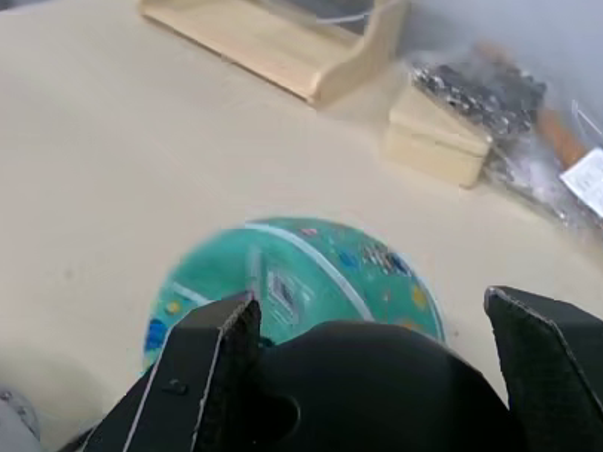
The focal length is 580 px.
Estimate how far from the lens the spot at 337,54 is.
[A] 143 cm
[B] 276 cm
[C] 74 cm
C
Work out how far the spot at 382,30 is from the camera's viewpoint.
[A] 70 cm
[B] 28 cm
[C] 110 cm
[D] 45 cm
A
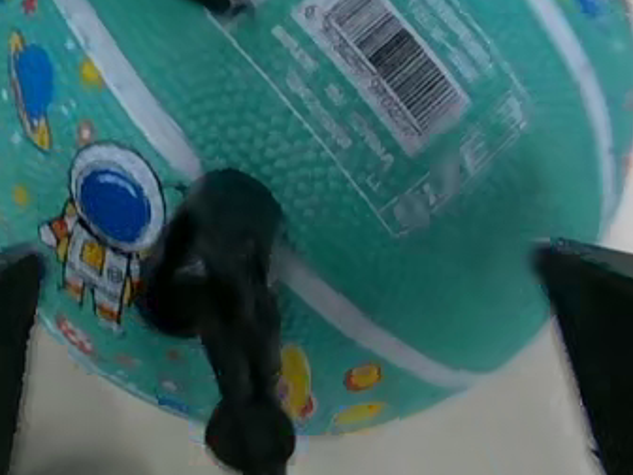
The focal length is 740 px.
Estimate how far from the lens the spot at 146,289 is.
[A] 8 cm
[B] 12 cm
B
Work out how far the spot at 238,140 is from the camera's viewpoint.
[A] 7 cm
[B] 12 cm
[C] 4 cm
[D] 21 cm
B
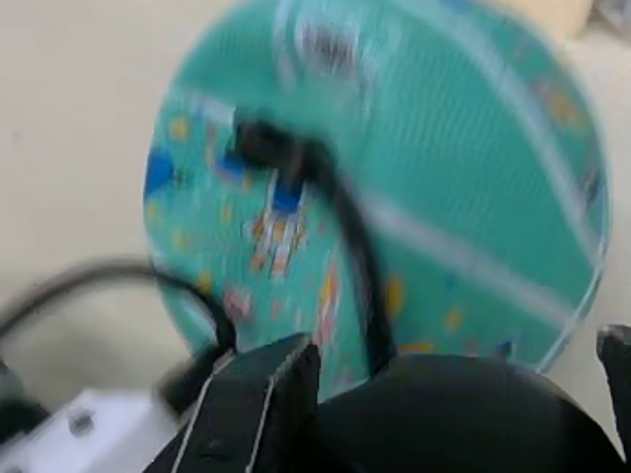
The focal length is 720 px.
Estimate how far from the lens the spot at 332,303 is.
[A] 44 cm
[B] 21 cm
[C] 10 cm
B
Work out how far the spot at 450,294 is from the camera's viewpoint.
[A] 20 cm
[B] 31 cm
A
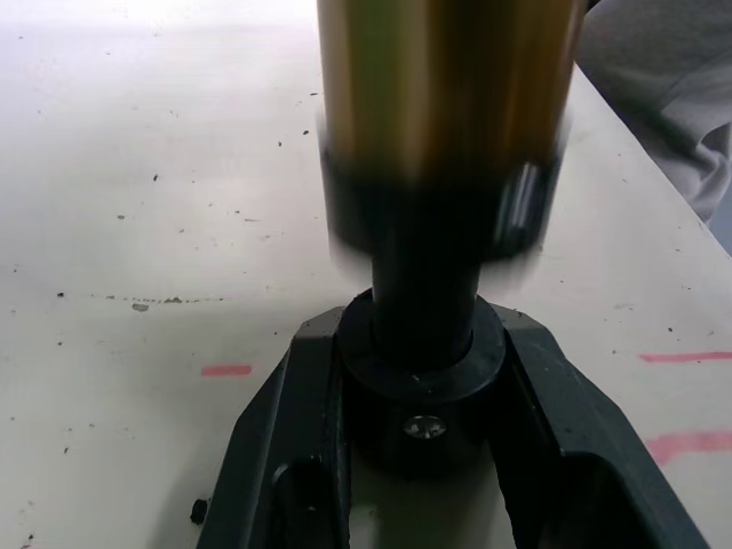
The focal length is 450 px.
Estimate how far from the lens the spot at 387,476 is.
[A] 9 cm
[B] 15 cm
A
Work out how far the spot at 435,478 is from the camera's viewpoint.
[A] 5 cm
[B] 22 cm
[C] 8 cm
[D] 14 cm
C
